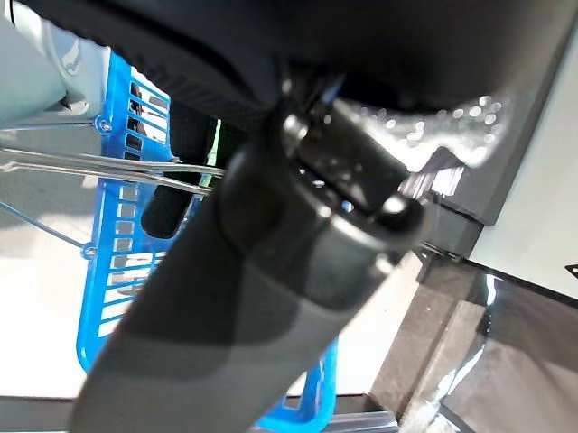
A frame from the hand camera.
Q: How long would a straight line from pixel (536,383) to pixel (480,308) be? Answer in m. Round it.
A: Roughly 0.25 m in a straight line.
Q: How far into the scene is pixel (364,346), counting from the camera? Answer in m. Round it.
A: Somewhere near 0.90 m.
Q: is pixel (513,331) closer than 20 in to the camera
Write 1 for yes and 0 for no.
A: 0
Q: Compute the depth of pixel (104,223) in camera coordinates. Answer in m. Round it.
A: Somewhere near 0.29 m.
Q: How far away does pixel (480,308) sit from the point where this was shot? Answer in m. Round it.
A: Depth: 0.87 m.
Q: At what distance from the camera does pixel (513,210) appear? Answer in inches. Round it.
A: About 28 in.
